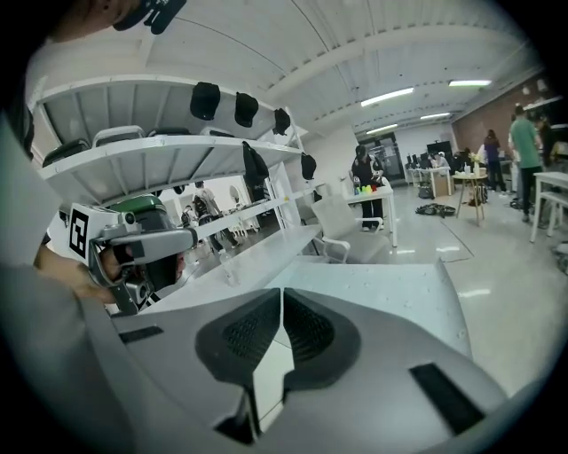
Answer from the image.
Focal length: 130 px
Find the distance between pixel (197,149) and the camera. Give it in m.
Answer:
0.60 m
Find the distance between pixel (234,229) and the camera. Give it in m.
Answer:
3.86 m
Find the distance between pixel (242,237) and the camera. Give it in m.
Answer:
3.77 m
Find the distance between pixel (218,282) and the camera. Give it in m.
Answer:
0.79 m
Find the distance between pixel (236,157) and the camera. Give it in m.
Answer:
0.93 m
